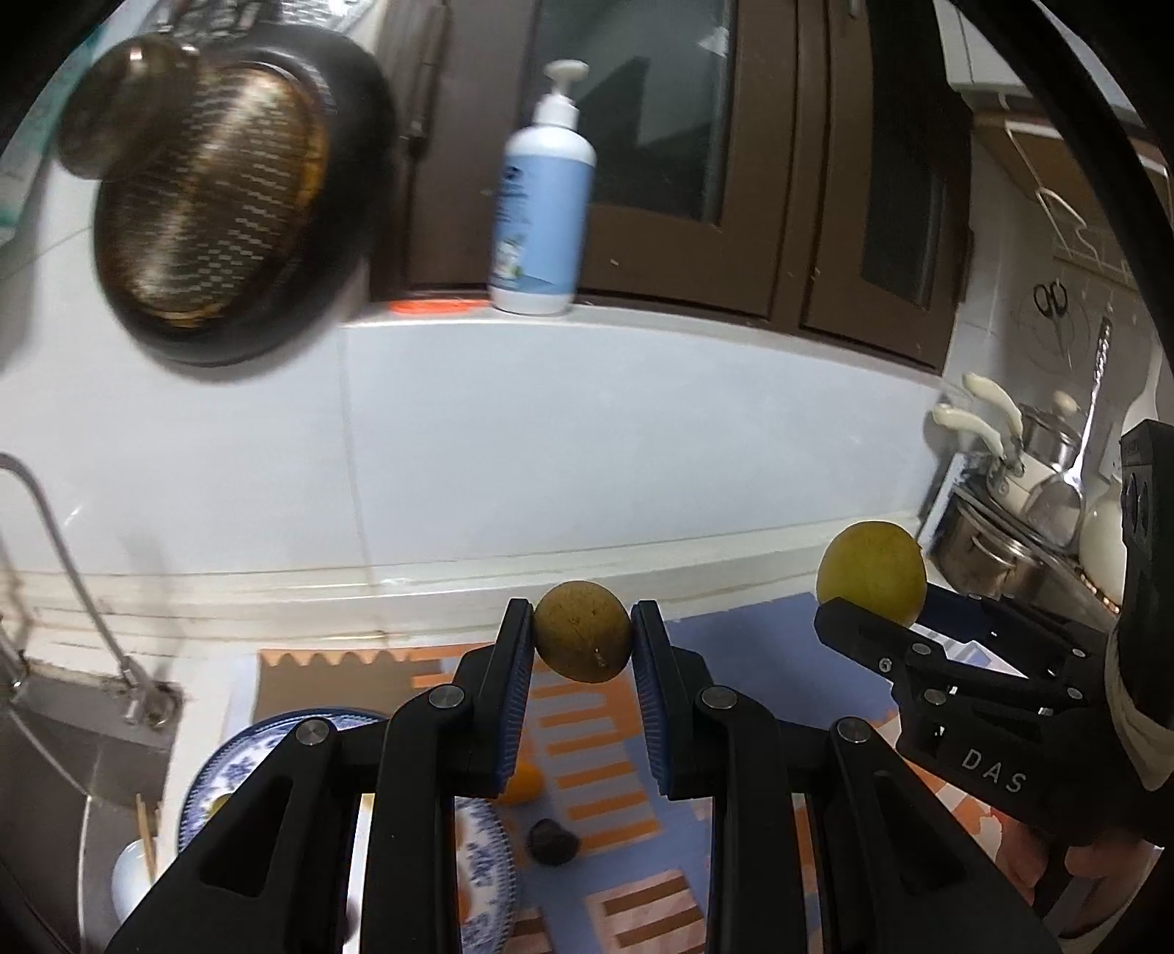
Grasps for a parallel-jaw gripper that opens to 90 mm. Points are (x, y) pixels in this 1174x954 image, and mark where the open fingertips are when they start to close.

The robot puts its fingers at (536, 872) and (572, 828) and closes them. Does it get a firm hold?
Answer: Yes

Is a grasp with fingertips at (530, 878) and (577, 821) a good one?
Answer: Yes

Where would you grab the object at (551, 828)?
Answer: [[519, 813], [586, 879]]

